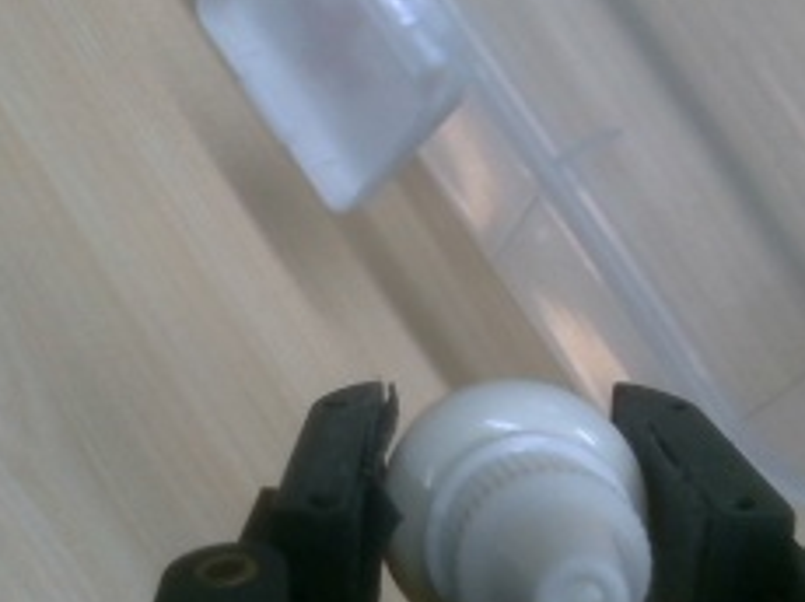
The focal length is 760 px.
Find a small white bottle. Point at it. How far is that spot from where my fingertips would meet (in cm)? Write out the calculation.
Where the fingertips would meet: at (485, 436), depth ≈ 11.2 cm
Small white bottle: at (516, 558), depth ≈ 7.1 cm
Forward = object depth − fingertip depth = 7.1 − 11.2 = -4.1 cm
Right of the fingertips ≈ 0.0 cm
Down from the fingertips ≈ 0.9 cm
Total distance = √(forward² + right² + down²) = √((-4.1)² + 0.0² + 0.9²) = 4.2 cm
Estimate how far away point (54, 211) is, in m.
0.241
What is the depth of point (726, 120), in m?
0.260
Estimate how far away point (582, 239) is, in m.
0.254
